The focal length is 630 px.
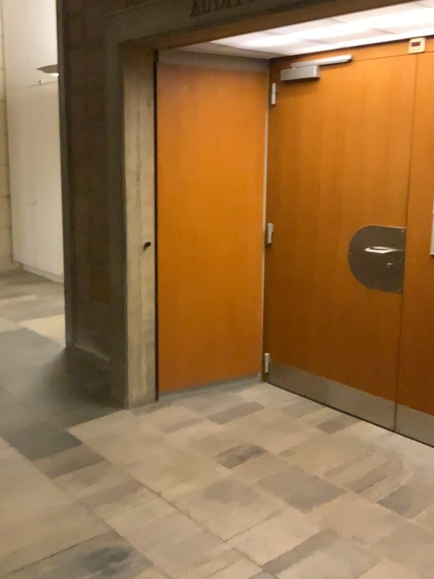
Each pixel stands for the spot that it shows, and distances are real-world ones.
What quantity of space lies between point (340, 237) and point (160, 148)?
1.18 m

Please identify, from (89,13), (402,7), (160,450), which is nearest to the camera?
(402,7)

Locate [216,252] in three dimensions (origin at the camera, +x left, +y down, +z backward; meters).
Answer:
(0.00, -0.23, -3.98)

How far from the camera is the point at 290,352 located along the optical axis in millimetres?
4127

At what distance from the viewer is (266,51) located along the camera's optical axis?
11.6 feet

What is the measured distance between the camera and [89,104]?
168 inches

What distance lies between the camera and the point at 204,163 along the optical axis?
3820mm

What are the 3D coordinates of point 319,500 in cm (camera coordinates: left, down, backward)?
(-45, 93, -284)

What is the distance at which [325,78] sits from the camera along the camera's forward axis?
11.8ft

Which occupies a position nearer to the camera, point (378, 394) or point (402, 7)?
point (402, 7)

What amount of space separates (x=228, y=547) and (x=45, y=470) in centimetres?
101

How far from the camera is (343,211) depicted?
3634 mm

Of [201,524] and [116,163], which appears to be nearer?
[201,524]

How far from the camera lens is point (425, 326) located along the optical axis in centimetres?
334

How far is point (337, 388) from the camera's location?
3858mm

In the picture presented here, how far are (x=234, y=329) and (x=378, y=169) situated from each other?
4.66ft

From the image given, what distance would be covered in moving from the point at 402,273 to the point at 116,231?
5.32 feet

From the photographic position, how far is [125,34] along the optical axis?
10.6 ft

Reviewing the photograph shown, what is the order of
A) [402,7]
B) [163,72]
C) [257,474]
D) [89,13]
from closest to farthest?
[402,7]
[257,474]
[163,72]
[89,13]

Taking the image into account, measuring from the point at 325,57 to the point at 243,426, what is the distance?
2.15 metres

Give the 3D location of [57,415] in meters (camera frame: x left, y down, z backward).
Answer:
(0.92, 0.72, -3.64)

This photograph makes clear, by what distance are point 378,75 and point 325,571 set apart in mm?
2418

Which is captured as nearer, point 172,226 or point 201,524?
point 201,524
